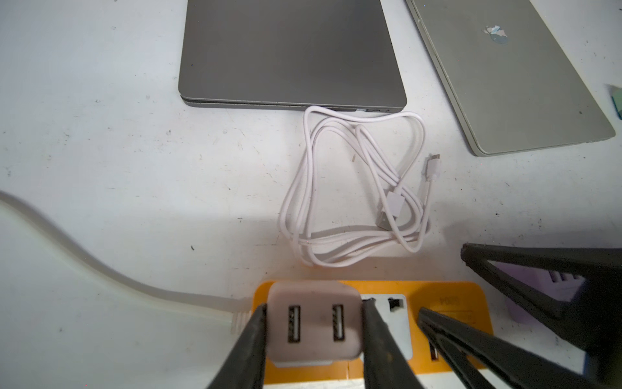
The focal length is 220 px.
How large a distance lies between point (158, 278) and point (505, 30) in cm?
46.3

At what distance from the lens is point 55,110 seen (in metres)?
0.168

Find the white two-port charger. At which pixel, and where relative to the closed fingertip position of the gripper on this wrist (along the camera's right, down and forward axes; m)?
(313, 337), offset (0.001, 0.000, -0.015)

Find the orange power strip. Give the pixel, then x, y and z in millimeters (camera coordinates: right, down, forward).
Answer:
[447,300], at (92, 68, 145)

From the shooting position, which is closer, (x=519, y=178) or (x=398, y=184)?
(x=398, y=184)

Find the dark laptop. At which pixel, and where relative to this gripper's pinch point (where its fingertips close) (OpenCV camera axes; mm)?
(289, 50), offset (-20, -177, 117)

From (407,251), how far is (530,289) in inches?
2.88

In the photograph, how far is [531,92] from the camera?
0.258 meters

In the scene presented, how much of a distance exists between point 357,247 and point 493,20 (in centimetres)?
34.9

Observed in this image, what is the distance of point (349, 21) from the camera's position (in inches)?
9.48

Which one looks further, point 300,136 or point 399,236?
point 300,136

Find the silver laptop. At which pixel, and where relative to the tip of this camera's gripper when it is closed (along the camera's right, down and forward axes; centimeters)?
[505,67], offset (23.7, -19.0, 16.8)

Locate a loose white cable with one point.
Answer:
(353, 189)

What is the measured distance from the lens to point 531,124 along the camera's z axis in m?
0.241

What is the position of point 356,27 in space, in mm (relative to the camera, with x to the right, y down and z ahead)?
(51, -168, 240)

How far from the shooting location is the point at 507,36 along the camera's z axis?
0.933 feet

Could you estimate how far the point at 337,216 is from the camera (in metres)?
0.181

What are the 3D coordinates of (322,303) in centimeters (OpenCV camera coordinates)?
(0.5, 4.1, 8.4)

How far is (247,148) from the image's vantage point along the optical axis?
185mm

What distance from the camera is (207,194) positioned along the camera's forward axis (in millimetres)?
168

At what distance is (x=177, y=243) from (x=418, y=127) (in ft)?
0.785

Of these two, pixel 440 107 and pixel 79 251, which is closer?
pixel 79 251
